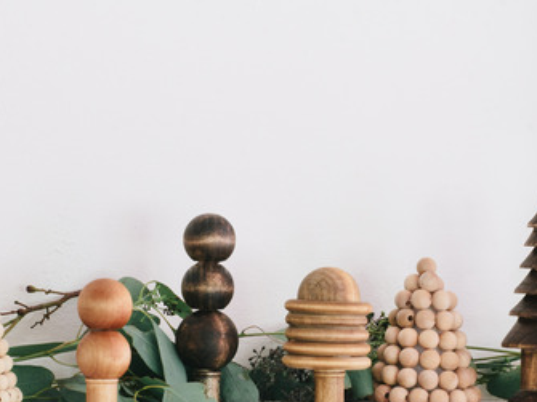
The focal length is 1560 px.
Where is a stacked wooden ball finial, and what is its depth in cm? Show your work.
Position in the image: (207, 301)
Edge pixels: (207, 394), (209, 213)
Size in pixels = √((209 − 207)² + (394 − 213)²) = 181 px
Actual size ≈ 14.3 cm
Depth = focal length × actual size ÷ size in pixels = 1560 × 14.3 ÷ 181 = 123.2 cm
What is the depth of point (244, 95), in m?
1.357
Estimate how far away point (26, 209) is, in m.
1.310
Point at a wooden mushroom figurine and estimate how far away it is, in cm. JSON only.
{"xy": [327, 335], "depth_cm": 120.9}
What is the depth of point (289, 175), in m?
1.370
